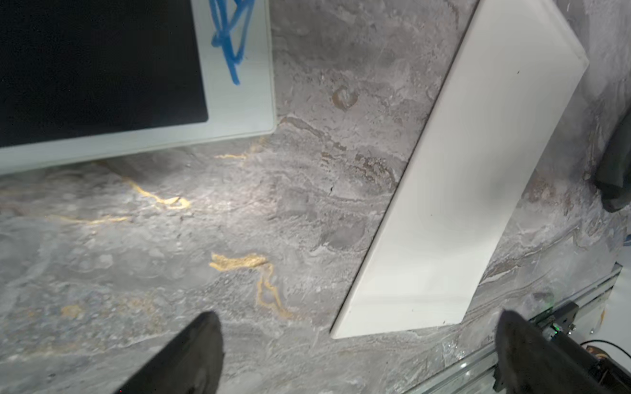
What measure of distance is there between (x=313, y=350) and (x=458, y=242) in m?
0.132

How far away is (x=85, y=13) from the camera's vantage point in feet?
0.342

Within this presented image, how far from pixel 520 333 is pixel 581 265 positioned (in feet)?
1.606

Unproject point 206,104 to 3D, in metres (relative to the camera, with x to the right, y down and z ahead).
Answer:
(-0.041, -0.034, 0.128)

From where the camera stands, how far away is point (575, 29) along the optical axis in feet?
0.694

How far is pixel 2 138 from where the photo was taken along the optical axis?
11.1 centimetres

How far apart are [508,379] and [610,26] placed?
30.6cm

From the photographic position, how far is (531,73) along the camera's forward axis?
21.0 cm

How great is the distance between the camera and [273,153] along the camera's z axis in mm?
153

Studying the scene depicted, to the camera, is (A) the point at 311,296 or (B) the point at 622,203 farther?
(B) the point at 622,203

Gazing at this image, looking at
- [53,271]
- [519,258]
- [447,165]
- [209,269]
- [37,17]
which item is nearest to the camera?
[37,17]

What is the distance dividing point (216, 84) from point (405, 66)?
0.317ft

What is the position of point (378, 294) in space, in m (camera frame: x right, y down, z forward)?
(0.046, 0.063, 0.233)

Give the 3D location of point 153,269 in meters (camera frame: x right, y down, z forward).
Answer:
(-0.066, 0.027, 0.153)

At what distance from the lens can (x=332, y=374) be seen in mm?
246

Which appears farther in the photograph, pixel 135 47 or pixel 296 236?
pixel 296 236

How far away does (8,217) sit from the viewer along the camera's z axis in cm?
12.4

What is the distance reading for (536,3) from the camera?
0.183m

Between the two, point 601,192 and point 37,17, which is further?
point 601,192

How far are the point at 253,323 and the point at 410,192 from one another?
0.379 feet

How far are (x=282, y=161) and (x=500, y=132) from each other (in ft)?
0.556

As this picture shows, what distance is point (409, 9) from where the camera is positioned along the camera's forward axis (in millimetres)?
149

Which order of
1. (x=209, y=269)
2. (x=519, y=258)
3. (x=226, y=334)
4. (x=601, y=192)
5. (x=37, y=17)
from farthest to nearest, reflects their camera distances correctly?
(x=601, y=192), (x=519, y=258), (x=226, y=334), (x=209, y=269), (x=37, y=17)
